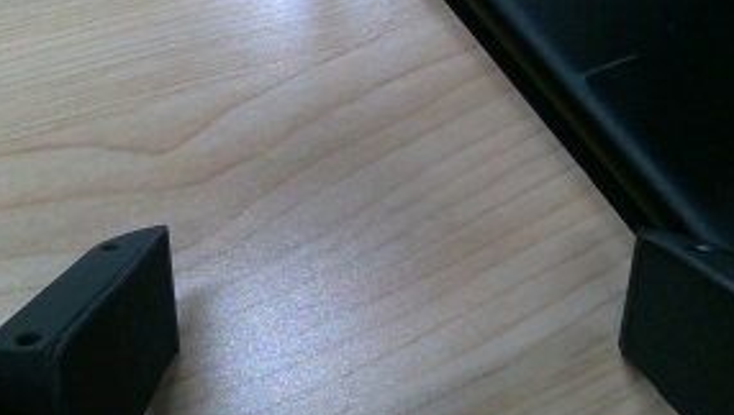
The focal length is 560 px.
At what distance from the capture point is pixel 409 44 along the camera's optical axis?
13.9 centimetres

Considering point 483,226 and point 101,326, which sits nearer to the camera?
point 101,326

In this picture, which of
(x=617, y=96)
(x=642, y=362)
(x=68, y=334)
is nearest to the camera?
(x=68, y=334)

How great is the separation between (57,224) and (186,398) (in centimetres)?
4.7

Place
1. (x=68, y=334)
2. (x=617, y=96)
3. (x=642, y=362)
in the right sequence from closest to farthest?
(x=68, y=334) → (x=642, y=362) → (x=617, y=96)

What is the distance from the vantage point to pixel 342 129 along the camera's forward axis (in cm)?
12.6

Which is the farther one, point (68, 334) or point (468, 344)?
point (468, 344)

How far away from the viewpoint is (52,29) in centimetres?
14.0

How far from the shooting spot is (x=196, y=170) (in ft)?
0.393

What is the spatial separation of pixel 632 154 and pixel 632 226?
1.4cm

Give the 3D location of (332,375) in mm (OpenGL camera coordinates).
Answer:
(-6, -30, -99)

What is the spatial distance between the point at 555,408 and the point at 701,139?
6.2 cm

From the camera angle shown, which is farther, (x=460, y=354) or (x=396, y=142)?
(x=396, y=142)

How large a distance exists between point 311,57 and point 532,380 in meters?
0.088

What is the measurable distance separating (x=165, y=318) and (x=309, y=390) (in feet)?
0.092

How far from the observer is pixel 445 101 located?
0.427 feet

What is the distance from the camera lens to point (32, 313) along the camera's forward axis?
0.066 m

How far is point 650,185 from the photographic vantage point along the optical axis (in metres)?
0.109

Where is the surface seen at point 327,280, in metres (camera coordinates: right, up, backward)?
(-0.008, -0.014, -0.108)

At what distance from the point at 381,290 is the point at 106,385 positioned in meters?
0.053

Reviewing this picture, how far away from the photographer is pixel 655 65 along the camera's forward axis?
123 millimetres

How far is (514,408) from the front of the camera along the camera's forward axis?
9.6 cm

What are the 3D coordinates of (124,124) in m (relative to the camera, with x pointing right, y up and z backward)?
(-0.055, 0.019, -0.126)
